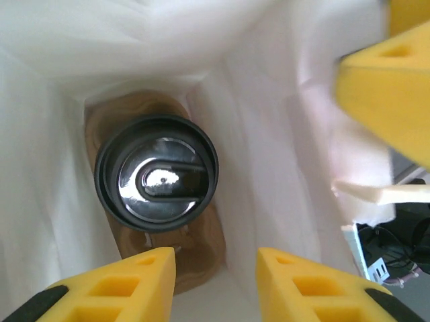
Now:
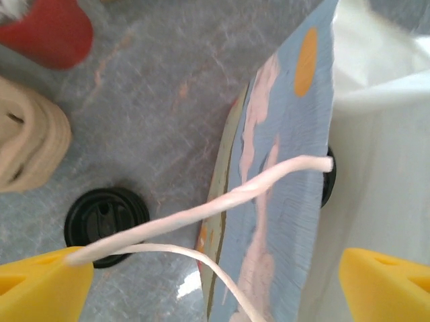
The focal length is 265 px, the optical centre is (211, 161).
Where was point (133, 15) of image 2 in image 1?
out of view
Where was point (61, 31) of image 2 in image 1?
out of view
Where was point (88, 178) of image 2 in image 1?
out of view
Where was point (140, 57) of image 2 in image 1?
out of view
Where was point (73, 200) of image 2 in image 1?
out of view
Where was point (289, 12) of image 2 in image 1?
out of view
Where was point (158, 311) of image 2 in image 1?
out of view
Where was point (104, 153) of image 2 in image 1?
out of view
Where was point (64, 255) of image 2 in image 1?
on the gripper
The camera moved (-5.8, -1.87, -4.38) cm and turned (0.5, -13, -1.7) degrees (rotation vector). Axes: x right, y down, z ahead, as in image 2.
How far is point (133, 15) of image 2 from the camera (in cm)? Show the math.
In image 1: out of view, so can't triangulate
Depth ~ 34.6 cm
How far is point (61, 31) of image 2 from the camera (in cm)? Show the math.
In image 1: out of view, so can't triangulate
Depth ~ 27.8 cm
